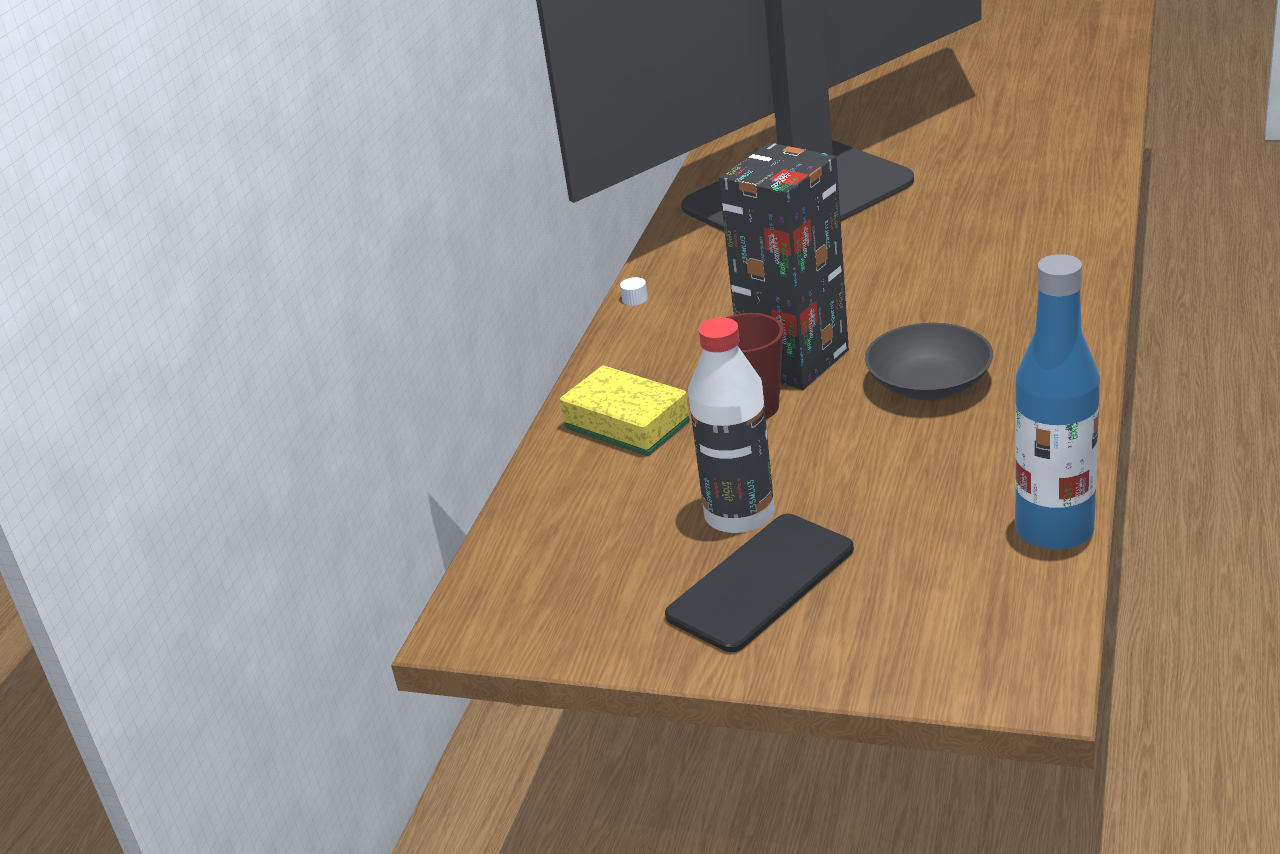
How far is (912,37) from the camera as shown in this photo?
1.816 m

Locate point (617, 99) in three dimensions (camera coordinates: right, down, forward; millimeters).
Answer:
(-22, -319, 1594)

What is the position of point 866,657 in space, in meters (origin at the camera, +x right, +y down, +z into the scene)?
(0.163, 0.166, 1.177)

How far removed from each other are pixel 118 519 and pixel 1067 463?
2.585ft

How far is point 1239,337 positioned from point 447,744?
1448 mm

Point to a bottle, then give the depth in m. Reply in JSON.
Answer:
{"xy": [1057, 416], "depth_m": 1.182}

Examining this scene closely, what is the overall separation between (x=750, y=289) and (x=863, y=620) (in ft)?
1.202

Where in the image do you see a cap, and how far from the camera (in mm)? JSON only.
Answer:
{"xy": [633, 291], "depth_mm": 1637}

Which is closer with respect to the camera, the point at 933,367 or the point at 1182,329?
the point at 933,367

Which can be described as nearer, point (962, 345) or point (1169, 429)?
point (962, 345)

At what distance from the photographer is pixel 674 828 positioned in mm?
1934

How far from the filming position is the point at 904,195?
1.772m

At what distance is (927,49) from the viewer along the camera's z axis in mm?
2104

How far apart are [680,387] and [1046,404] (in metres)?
0.416

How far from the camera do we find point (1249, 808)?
72.90 inches

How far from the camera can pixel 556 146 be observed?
7.732 ft

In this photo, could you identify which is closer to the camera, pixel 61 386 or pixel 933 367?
pixel 61 386

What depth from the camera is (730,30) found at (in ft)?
5.411

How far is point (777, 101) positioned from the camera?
1716mm
